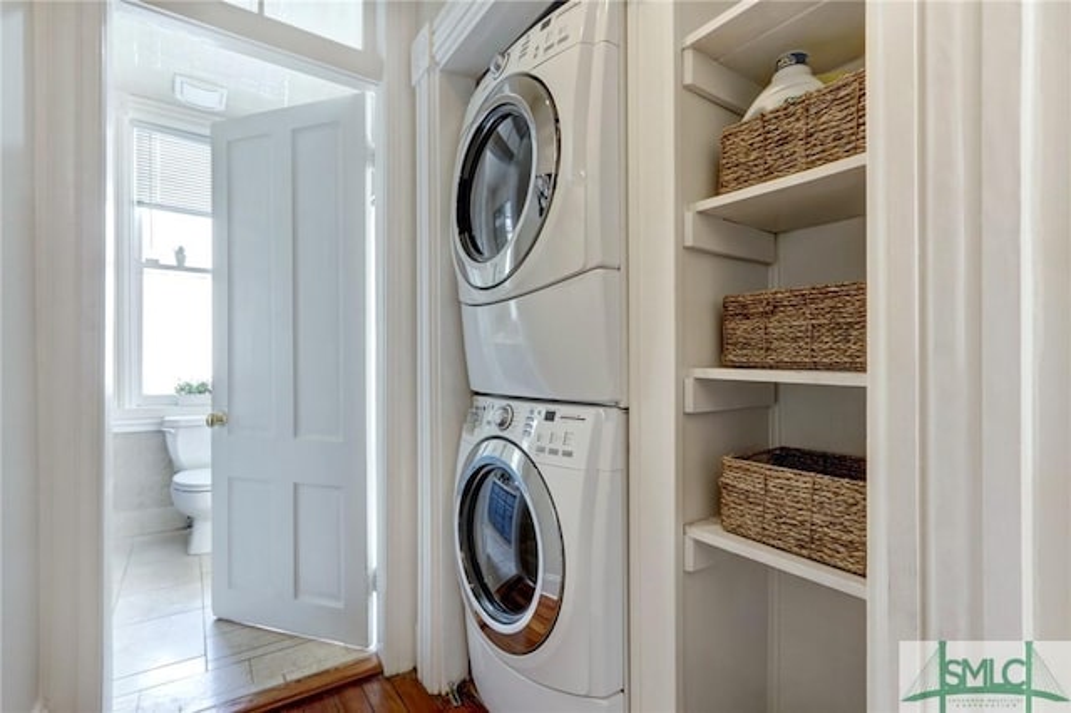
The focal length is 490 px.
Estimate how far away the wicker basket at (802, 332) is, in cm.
88.6
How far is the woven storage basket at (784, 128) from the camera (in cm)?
86.8
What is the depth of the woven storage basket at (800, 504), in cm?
86.8
